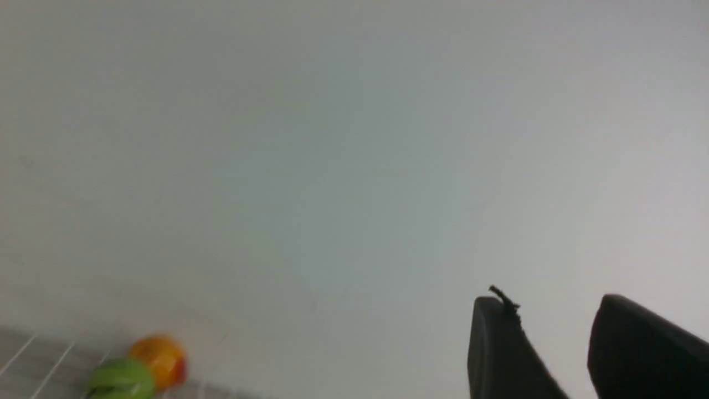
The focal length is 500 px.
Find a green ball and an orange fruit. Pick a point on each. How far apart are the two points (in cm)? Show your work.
Green ball: pixel (119, 379), depth ≈ 48.7 cm
Orange fruit: pixel (158, 360), depth ≈ 52.2 cm
Offset in the image plane ≈ 2.5 cm
Depth offset = 52.2 - 48.7 = 3.5 cm
Total distance = √(offset in the image plane² + depth offset²) = √(2.5² + 3.5²) = 4.3 cm
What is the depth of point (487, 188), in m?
0.522
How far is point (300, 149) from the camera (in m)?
0.491
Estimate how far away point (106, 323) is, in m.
0.541
